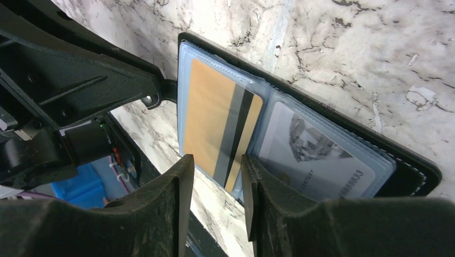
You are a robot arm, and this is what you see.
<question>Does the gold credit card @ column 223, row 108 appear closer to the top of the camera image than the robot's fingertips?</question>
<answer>yes</answer>
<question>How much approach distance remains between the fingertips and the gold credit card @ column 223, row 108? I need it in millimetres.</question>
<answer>20 mm</answer>
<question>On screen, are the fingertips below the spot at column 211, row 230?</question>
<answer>no</answer>
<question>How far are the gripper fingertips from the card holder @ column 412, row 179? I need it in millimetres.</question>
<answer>98 mm</answer>
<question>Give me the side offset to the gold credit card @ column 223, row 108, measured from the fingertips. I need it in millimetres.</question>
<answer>right: 4 mm</answer>
